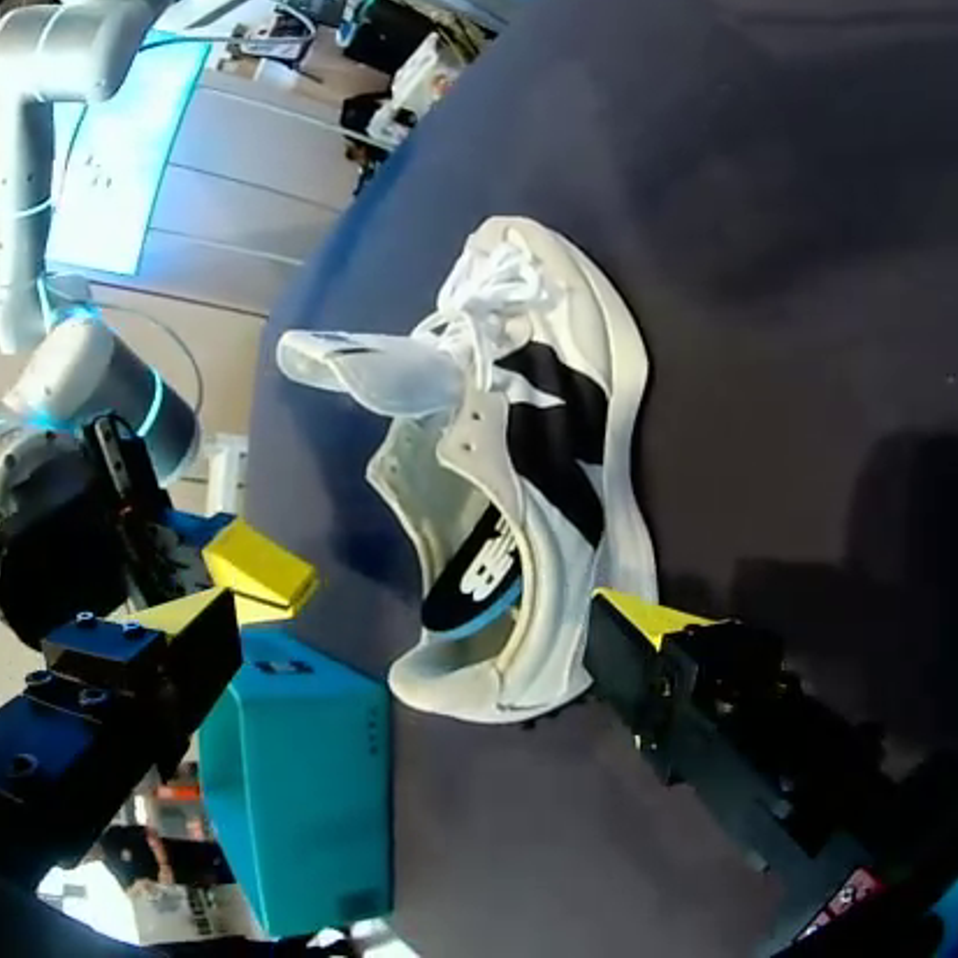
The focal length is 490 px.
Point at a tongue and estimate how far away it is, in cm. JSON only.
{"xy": [395, 376], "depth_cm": 17.8}
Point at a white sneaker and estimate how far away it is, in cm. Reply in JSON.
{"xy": [513, 390], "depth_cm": 20.7}
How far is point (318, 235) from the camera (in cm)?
258.0
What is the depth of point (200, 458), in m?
2.062
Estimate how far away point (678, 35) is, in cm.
21.8
